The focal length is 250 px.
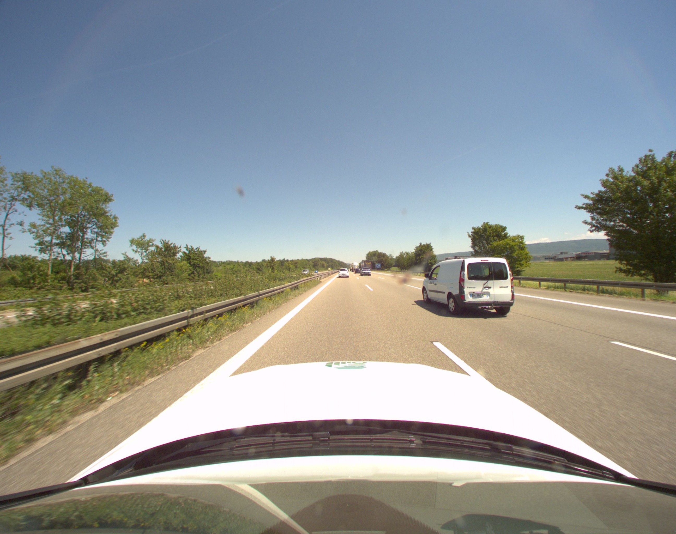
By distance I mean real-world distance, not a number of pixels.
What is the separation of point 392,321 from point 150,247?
38785 mm

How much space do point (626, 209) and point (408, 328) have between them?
18.4m

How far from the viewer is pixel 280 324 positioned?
23.8 feet

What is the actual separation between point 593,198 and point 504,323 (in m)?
17.7

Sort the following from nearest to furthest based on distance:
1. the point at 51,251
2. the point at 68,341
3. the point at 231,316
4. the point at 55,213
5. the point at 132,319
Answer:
the point at 68,341
the point at 132,319
the point at 231,316
the point at 51,251
the point at 55,213

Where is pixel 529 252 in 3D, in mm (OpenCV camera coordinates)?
(21139, -1493, 28662)

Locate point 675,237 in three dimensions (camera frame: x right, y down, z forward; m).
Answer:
(18.09, -1.50, 13.74)

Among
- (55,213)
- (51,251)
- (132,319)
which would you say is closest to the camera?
(132,319)

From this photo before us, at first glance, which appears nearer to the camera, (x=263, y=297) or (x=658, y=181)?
(x=263, y=297)

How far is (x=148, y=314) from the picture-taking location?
15.0 ft

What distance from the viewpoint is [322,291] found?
16.8 metres

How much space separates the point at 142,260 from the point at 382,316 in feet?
125

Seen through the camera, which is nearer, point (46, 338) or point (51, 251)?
point (46, 338)

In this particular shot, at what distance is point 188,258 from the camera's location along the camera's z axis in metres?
42.4

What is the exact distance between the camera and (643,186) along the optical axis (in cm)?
1391

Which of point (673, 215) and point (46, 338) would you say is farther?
point (673, 215)

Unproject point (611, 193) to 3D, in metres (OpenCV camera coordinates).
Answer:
(16.66, -4.42, 15.64)

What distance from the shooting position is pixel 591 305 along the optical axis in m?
9.33

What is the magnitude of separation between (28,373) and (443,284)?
29.9ft

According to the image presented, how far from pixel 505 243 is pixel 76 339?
34.4 metres

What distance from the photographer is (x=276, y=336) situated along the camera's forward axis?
580cm

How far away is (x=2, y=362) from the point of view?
2.78 m

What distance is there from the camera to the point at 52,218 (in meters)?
25.7
